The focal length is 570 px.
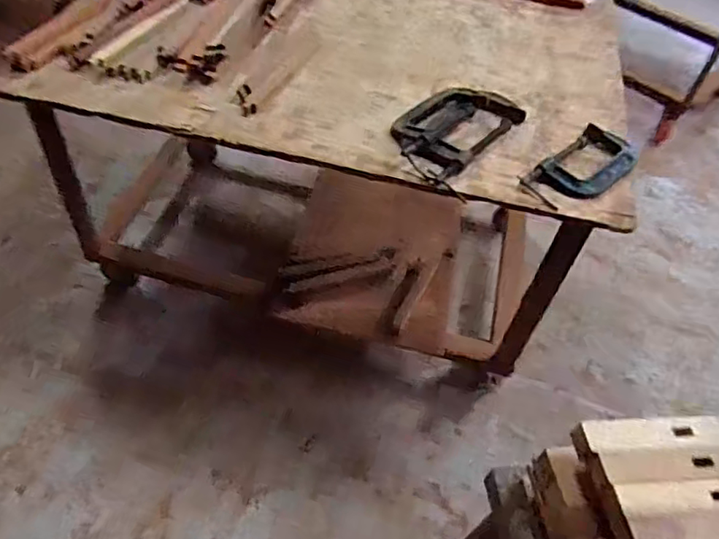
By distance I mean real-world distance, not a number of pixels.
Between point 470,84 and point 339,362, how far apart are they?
2.709 ft

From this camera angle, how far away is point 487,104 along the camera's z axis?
1123mm

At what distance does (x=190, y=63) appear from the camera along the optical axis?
1.13m

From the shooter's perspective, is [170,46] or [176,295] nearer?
[170,46]

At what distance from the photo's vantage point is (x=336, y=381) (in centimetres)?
159.5

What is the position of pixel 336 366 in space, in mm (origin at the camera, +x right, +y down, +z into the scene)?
(-69, 277, 1627)

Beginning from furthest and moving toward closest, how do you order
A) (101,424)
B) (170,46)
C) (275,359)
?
(275,359) → (101,424) → (170,46)

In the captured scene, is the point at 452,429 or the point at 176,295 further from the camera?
the point at 176,295

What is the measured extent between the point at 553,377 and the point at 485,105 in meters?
0.87

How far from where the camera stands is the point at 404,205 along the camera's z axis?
5.416 ft

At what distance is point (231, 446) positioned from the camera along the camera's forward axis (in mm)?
1435

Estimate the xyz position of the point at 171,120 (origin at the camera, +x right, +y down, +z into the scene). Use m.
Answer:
(-0.377, -0.296, 1.112)

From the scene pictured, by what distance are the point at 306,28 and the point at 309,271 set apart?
2.001ft

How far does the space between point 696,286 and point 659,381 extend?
1.537 feet

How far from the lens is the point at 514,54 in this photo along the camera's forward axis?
1.31 metres

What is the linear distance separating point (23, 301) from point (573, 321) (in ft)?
5.33

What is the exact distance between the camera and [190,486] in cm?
134.6

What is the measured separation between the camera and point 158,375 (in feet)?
5.17

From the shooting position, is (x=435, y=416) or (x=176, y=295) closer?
(x=435, y=416)

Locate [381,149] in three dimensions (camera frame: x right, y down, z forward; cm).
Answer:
(3.7, -22.1, 106.1)

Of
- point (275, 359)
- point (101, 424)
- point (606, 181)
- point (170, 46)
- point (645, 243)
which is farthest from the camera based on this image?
point (645, 243)

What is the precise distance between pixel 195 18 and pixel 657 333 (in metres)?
1.59

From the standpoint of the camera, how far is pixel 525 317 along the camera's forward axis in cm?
129.7
